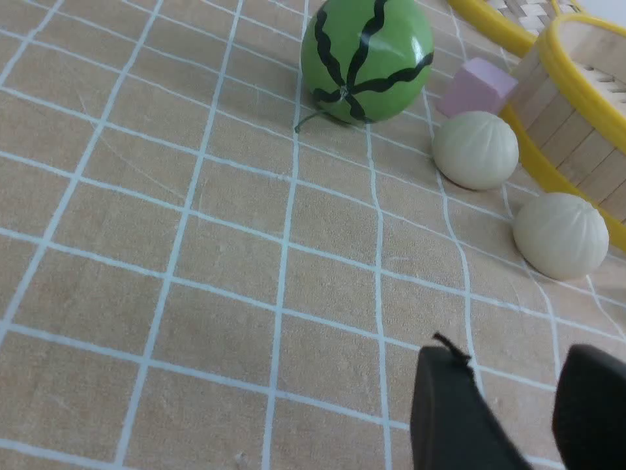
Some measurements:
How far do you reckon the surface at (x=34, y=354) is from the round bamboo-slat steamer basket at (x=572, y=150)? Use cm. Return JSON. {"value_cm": 34.0}
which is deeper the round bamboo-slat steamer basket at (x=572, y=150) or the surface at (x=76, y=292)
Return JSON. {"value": "round bamboo-slat steamer basket at (x=572, y=150)"}
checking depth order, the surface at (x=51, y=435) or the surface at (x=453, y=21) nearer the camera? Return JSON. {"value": "surface at (x=51, y=435)"}
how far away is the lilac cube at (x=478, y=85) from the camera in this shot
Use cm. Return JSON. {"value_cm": 39.1}
